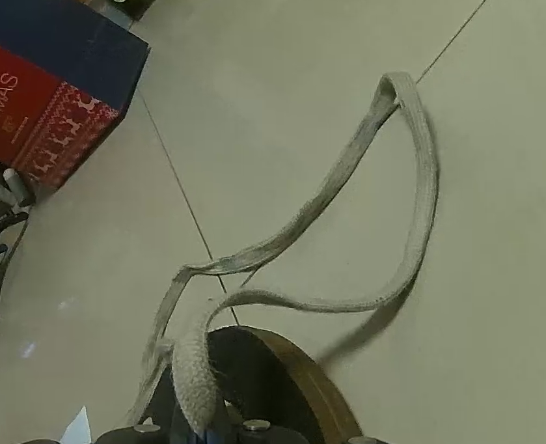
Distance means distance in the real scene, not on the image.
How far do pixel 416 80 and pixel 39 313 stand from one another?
479 millimetres

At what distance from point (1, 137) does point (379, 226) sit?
619mm

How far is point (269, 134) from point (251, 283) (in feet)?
0.352

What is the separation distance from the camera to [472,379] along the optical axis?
0.458ft

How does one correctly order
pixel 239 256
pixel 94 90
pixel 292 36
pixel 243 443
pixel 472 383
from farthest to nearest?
1. pixel 94 90
2. pixel 292 36
3. pixel 239 256
4. pixel 472 383
5. pixel 243 443

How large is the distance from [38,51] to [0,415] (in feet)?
1.514

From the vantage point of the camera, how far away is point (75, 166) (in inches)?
27.20

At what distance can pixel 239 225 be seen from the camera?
28.3 cm

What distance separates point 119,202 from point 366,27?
298 millimetres

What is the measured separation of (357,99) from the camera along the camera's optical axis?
0.845 ft

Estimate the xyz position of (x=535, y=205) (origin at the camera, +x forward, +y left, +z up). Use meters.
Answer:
(0.152, -0.092, 0.009)

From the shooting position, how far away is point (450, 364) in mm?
148

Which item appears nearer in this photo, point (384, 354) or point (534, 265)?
point (534, 265)

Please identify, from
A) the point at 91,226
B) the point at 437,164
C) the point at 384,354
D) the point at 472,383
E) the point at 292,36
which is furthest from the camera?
the point at 91,226

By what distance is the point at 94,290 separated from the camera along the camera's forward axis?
0.406 meters

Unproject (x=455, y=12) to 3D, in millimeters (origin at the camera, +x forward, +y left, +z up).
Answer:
(230, -100, 114)

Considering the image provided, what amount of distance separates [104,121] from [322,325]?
0.519m

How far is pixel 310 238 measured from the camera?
0.761 ft

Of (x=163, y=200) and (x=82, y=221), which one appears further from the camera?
(x=82, y=221)

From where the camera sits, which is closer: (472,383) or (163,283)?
(472,383)

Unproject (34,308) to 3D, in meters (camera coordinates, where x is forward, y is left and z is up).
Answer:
(0.539, 0.293, -0.102)

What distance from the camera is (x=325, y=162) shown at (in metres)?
0.251

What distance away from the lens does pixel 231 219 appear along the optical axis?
0.293 m
